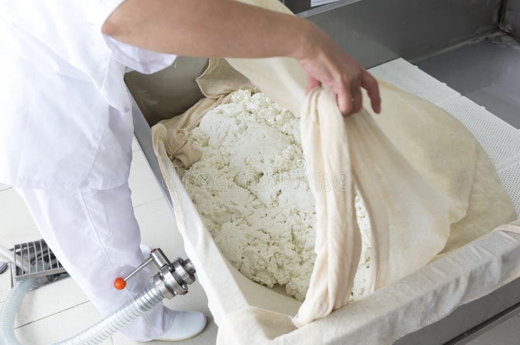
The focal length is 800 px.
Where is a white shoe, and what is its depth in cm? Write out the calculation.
Pixel: (184, 326)
Endpoints: (156, 340), (205, 316)
Size in pixels = sqrt((205 - 156)^2 + (340 - 316)^2) = 55 px
True size ≈ 17.1 cm
Depth = focal length * true size / size in pixels = 800 * 17.1 / 55 = 248.7 cm
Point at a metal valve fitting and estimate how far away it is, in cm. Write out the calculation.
Pixel: (166, 275)
Endpoints: (116, 279), (194, 275)
Size in pixels = sqrt((194 - 116)^2 + (279 - 275)^2) = 78 px
True size ≈ 20.4 cm
Depth = focal length * true size / size in pixels = 800 * 20.4 / 78 = 209.2 cm
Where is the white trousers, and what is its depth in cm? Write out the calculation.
Pixel: (97, 247)
Endpoints: (56, 190), (160, 333)
Size in pixels = sqrt((160 - 56)^2 + (333 - 190)^2) = 177 px
True size ≈ 46.8 cm
Depth = focal length * true size / size in pixels = 800 * 46.8 / 177 = 211.5 cm
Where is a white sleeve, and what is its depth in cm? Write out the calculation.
Pixel: (138, 56)
Endpoints: (104, 41), (169, 65)
Size in pixels = sqrt((169 - 104)^2 + (65 - 41)^2) = 69 px
True size ≈ 14.0 cm
Depth = focal length * true size / size in pixels = 800 * 14.0 / 69 = 162.3 cm
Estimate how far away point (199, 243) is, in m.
1.949
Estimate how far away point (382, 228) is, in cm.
170.2
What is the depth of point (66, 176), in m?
1.924
